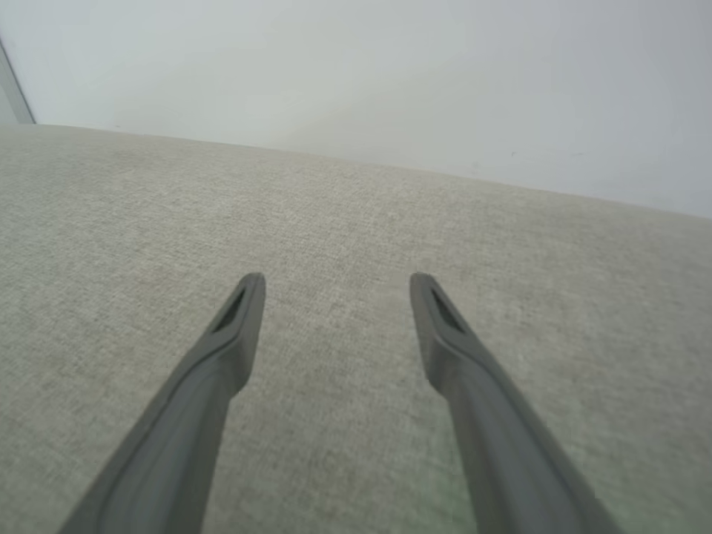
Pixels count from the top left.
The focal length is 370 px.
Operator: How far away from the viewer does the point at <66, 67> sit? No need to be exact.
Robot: 604mm
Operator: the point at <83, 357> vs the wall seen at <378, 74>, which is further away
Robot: The wall seen at <378, 74>
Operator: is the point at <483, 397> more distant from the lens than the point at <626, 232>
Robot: No
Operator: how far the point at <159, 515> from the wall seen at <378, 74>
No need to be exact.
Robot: 470mm
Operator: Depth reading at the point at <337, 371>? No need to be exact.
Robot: 112mm
